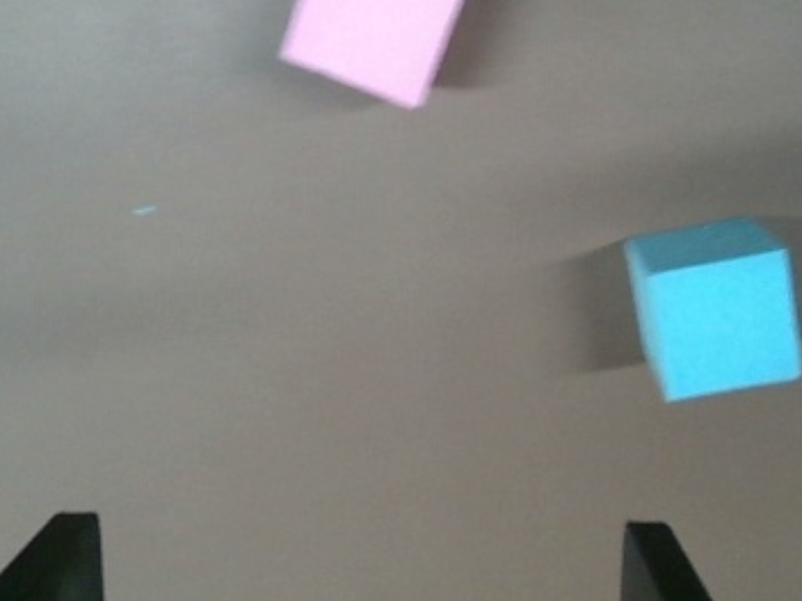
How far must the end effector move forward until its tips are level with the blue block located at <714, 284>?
Approximately 218mm.

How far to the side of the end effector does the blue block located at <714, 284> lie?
137mm right.

